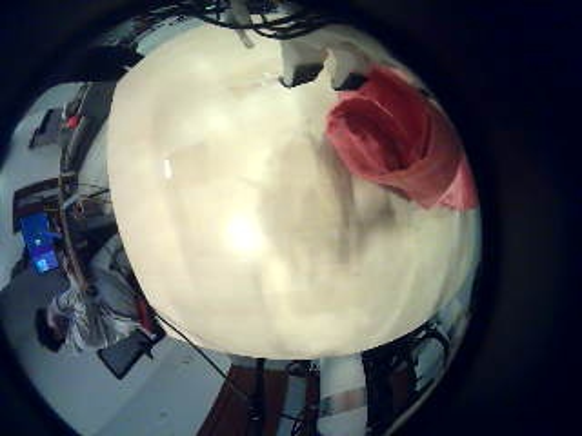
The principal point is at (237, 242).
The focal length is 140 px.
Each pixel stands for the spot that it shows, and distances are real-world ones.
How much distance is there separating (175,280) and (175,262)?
0.121 feet

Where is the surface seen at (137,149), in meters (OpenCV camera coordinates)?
(-0.162, -0.149, 0.159)

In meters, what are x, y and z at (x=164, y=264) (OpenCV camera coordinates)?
(-0.121, 0.037, 0.207)

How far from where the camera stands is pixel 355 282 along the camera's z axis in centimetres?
12.3

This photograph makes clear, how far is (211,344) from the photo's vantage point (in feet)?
0.81

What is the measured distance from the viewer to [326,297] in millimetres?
140

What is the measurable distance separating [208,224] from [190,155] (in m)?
0.09

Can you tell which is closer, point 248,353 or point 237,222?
point 237,222

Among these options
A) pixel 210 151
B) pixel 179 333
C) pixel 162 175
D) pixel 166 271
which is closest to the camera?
pixel 210 151

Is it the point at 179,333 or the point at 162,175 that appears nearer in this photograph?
the point at 162,175

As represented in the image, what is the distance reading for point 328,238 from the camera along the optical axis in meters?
0.12

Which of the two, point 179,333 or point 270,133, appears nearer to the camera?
point 270,133

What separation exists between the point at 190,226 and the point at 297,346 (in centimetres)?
25.1

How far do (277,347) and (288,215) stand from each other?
0.22 meters

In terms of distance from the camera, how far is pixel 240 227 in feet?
0.48

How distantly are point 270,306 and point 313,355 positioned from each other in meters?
0.15

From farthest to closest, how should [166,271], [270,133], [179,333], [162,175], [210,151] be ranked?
[179,333] → [166,271] → [162,175] → [210,151] → [270,133]

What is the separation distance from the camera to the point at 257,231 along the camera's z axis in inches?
5.64

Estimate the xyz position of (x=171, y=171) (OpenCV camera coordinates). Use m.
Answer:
(-0.084, -0.090, 0.152)

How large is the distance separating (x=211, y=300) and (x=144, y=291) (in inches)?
7.46

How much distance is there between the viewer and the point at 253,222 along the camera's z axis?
0.14 m

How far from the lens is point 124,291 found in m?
0.74

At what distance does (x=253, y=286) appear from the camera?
16.6 cm
